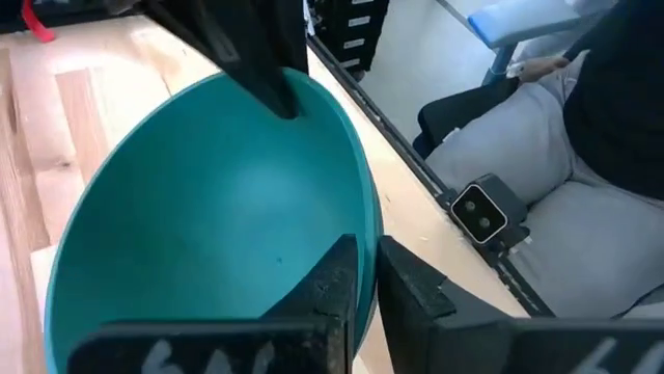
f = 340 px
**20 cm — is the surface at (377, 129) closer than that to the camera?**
No.

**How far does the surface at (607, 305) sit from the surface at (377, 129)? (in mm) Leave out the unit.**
478

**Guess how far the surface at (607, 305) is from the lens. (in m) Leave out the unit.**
0.521

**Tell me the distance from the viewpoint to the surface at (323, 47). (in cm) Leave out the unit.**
43.2

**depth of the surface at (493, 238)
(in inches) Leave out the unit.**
11.1

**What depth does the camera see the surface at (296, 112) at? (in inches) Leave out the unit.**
6.1

